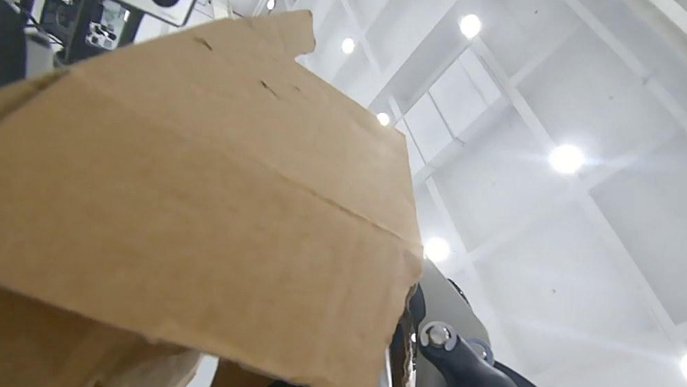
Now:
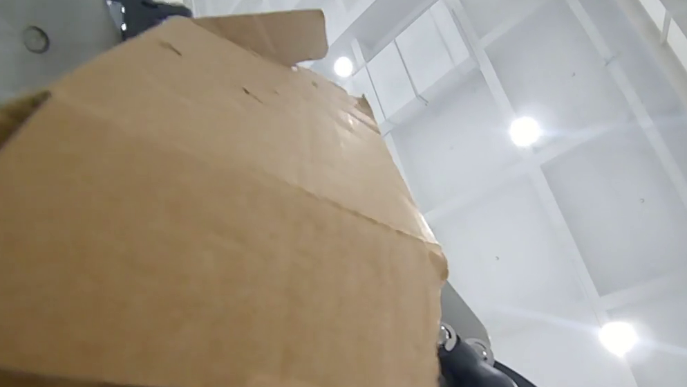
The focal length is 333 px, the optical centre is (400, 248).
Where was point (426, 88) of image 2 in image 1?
[462, 131]
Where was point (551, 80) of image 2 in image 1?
[587, 106]
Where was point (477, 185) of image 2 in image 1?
[523, 218]
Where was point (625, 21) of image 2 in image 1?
[657, 39]
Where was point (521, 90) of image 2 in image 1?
[558, 120]
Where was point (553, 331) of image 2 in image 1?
[626, 367]
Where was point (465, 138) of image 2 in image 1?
[506, 172]
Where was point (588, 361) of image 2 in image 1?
out of view
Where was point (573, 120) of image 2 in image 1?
[617, 141]
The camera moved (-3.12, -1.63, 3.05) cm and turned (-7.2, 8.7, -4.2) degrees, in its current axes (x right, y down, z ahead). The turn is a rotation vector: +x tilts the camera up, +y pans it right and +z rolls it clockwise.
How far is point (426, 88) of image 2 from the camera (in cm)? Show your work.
Same point in image 1: (462, 131)
Lens distortion: small
With the camera's turn undone = (462, 131) rotated by (7.2, -8.7, 4.2) degrees = (423, 88)
Parallax in x = 423 - 426 = -3 px, too small to triangulate
Estimated depth ≈ 467.2 cm
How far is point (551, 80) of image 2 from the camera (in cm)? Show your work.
Same point in image 1: (587, 106)
Lens distortion: small
With the camera's turn undone = (587, 106) rotated by (7.2, -8.7, 4.2) degrees = (545, 79)
Parallax in x = 545 - 551 = -6 px, too small to triangulate
Estimated depth ≈ 383.7 cm
